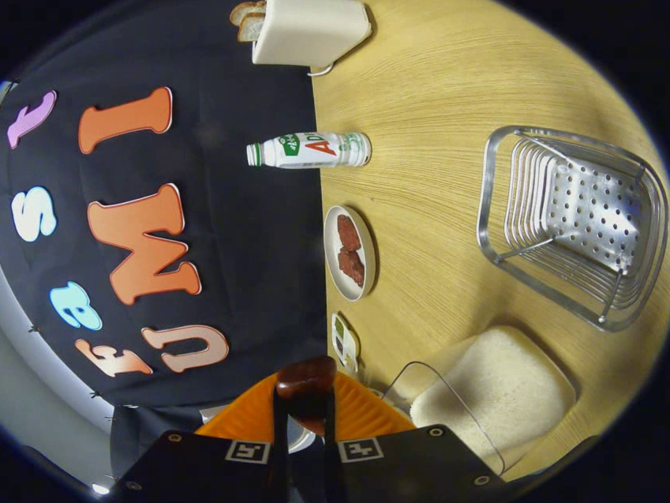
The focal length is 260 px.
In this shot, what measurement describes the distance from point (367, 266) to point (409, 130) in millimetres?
263

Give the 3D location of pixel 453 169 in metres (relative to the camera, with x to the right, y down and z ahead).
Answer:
(0.130, -0.100, 0.241)

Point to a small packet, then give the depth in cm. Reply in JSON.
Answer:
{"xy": [344, 339], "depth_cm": 67.5}

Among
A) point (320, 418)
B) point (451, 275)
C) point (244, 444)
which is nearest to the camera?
point (244, 444)

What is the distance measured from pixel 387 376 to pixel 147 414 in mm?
1293

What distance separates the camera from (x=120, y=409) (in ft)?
2.488

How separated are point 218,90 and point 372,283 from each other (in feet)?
2.202

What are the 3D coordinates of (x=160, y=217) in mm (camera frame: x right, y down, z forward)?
(-478, -113, 581)

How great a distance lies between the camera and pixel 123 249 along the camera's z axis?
562 mm

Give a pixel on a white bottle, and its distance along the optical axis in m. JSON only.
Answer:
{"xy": [307, 149], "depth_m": 0.340}

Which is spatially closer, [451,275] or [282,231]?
[451,275]

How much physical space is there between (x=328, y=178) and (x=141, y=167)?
0.513m

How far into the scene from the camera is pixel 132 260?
585 millimetres

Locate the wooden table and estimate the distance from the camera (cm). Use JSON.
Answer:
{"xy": [433, 89], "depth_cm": 21.5}

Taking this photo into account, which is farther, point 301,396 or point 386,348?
point 386,348

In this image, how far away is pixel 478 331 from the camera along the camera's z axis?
24.2cm

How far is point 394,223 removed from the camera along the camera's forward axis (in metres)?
0.383

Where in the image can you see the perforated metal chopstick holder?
[575,223]

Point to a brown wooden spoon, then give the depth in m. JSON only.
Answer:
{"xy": [305, 381], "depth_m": 0.102}

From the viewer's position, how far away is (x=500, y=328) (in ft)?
0.630

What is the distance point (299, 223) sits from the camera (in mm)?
760

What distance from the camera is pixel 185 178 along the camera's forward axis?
0.574m
